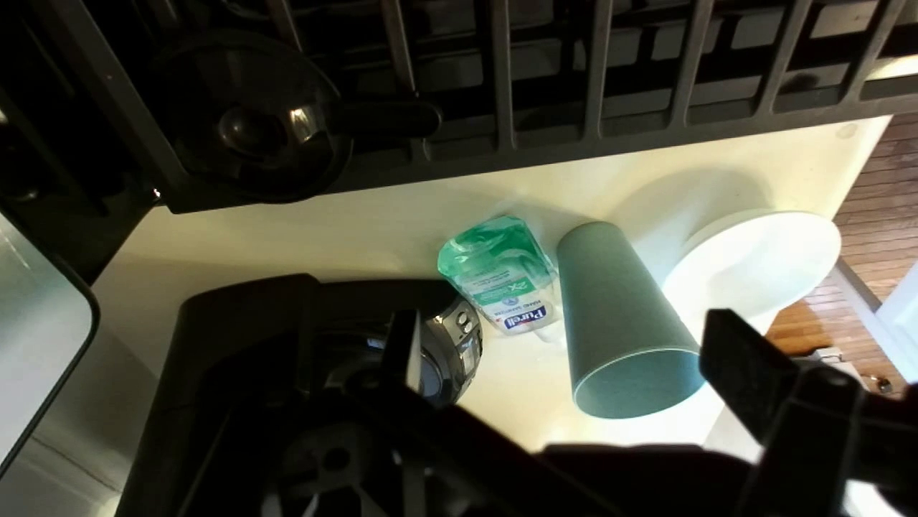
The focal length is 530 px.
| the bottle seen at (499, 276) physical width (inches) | 3 |
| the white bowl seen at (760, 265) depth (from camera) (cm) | 44 |
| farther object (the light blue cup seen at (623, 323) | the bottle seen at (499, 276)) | bottle |
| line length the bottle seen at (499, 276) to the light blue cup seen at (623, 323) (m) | 0.10 |
